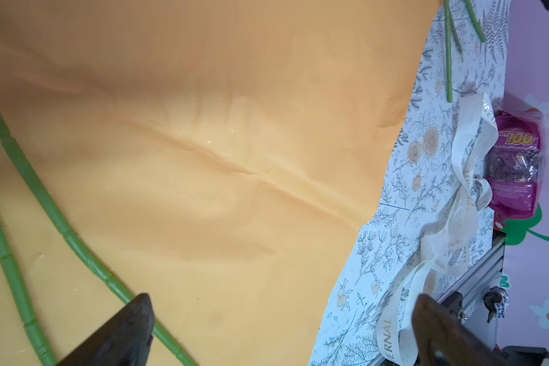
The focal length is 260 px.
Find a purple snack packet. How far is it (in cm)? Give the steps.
Pixel: (515, 163)
Edges: (513, 218), (516, 115)
Span in pixels = √((516 - 513)² + (218 - 115)²) = 103 px
Actual span ≈ 15.6 cm
Depth = focal length × actual span / span in pixels = 260 × 15.6 / 103 = 39.4 cm
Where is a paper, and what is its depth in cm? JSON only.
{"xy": [196, 48], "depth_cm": 16.9}
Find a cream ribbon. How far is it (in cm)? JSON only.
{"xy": [396, 343], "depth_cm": 31.0}
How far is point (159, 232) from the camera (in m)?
0.170
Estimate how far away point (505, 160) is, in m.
0.420
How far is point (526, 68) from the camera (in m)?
0.468
